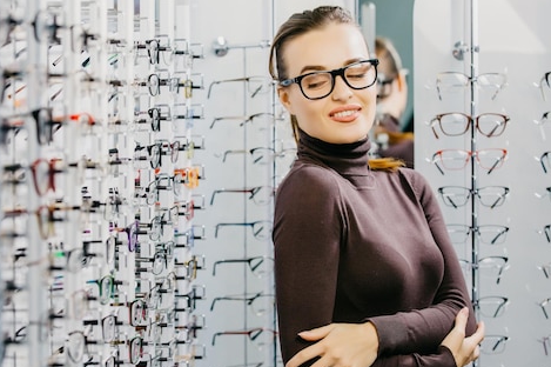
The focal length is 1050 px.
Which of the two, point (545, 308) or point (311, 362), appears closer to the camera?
point (311, 362)

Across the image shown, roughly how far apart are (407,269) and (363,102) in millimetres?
350

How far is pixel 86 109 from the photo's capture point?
2.39 m

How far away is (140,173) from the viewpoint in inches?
128

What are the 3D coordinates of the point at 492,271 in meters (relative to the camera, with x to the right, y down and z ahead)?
(0.90, 0.36, 4.38)

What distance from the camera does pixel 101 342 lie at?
2456 mm

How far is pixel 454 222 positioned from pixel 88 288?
224 cm

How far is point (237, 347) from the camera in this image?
4331mm

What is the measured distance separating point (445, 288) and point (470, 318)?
79mm

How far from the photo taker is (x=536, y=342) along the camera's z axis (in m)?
4.41

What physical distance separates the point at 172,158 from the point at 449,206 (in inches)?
54.7

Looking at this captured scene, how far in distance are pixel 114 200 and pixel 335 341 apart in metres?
1.09

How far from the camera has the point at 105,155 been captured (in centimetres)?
243

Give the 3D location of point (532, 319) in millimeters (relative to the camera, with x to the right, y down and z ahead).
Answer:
(1069, 564, 4408)

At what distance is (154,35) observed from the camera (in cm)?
342

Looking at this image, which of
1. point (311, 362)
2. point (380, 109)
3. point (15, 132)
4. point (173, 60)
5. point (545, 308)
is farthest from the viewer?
point (380, 109)

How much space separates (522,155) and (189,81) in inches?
61.6

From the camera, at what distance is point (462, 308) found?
7.19ft

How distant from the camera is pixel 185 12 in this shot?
364cm

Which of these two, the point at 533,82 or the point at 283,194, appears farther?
the point at 533,82

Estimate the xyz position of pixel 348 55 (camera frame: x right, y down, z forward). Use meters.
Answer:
(0.15, -0.26, 2.12)

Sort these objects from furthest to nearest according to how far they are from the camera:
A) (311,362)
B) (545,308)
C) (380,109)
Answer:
(380,109) > (545,308) > (311,362)

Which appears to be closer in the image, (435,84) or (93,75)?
(93,75)
